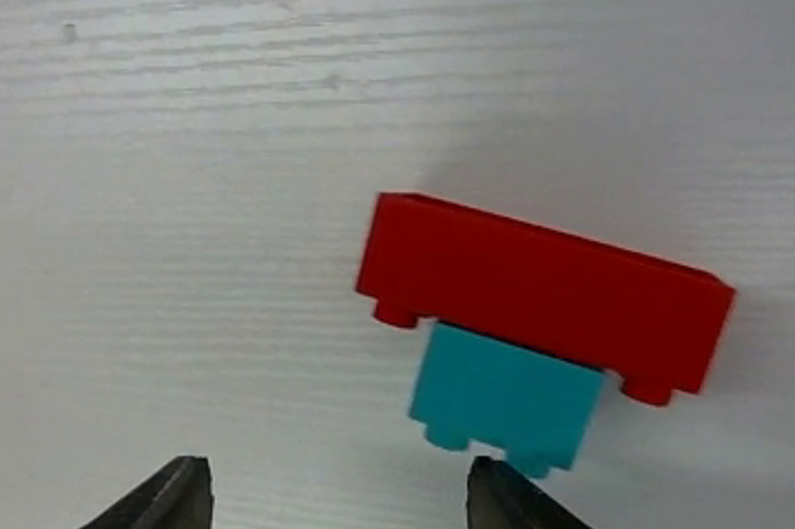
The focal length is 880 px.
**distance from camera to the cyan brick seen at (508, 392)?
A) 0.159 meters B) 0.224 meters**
A

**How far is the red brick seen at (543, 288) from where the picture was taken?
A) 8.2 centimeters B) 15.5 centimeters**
B

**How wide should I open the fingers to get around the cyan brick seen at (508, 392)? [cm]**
1.9 centimeters.

